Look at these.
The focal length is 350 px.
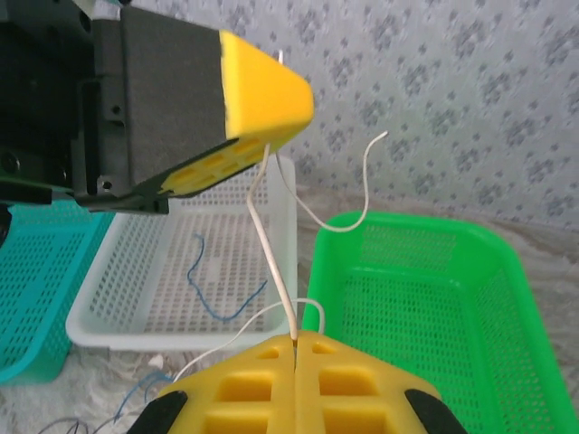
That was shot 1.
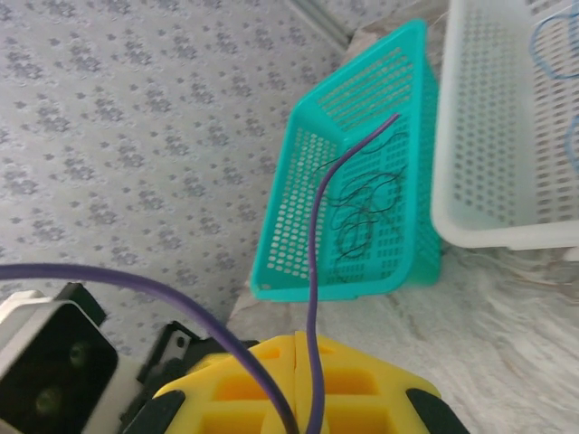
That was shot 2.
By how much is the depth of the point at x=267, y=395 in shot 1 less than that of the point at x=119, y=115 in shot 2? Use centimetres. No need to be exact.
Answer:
55 cm
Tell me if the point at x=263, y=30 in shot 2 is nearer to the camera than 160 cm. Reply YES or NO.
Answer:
YES
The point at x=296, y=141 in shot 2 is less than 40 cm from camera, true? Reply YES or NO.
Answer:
NO
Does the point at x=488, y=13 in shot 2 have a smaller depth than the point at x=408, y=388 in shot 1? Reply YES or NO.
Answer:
NO
